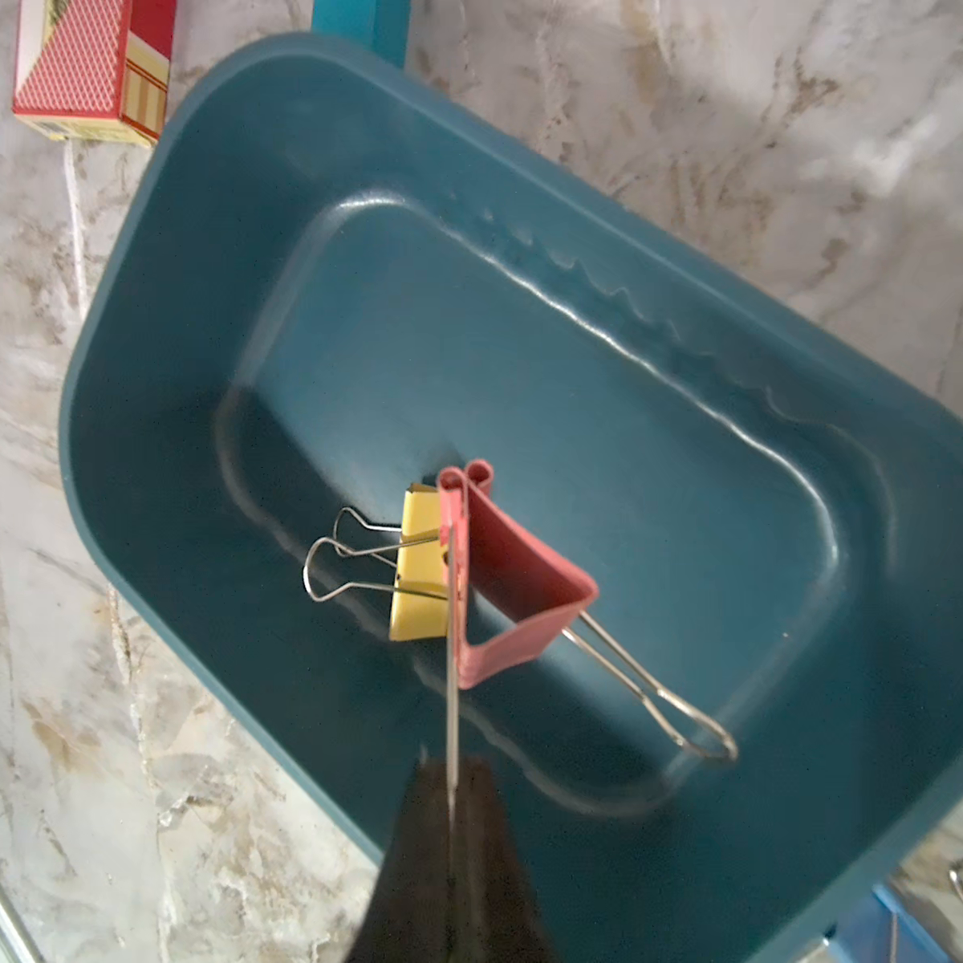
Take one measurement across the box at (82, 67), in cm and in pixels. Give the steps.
Real size ~ 7.0 cm
Endpoints: (16, 63), (168, 73)
Size in the image = sqrt((168 - 16)**2 + (73 - 63)**2) = 152 px
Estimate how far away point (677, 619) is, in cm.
17.9
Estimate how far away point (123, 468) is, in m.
0.205
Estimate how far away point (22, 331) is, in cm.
27.6
